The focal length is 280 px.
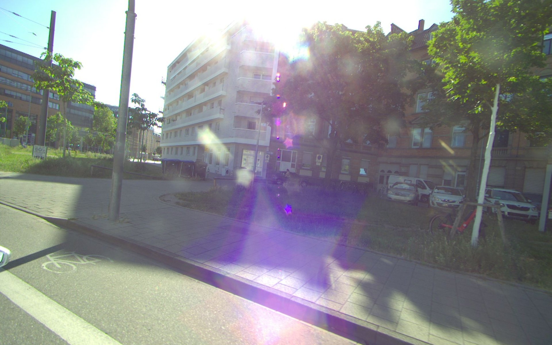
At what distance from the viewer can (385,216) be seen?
11.0 metres

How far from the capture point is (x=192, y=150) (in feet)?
154

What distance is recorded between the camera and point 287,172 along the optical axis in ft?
108

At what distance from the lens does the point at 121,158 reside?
600cm

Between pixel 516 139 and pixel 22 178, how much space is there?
107ft

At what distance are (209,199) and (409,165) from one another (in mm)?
26461

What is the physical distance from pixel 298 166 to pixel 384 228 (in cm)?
2507

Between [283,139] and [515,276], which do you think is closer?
[515,276]

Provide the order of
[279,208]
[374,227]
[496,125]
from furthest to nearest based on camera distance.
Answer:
[279,208], [374,227], [496,125]

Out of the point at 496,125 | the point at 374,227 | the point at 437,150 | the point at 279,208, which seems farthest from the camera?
the point at 437,150

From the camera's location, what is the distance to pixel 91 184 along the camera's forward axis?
11819 mm

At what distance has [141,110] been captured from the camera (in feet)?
76.3

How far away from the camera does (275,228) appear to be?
6924mm

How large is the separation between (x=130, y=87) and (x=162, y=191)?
21.1 feet

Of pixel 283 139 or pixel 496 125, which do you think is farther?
pixel 283 139

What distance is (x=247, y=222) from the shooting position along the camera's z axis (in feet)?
23.7

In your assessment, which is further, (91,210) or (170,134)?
(170,134)

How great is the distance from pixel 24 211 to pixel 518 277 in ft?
33.1

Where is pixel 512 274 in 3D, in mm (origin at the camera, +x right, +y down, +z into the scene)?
(3956, 1537, 4779)

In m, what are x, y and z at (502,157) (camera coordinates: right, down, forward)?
(19.16, -1.90, 24.08)

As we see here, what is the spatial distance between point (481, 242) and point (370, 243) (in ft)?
7.69

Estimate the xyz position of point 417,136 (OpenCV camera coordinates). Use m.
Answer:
(15.15, -4.55, 30.56)

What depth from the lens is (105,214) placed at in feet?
22.0
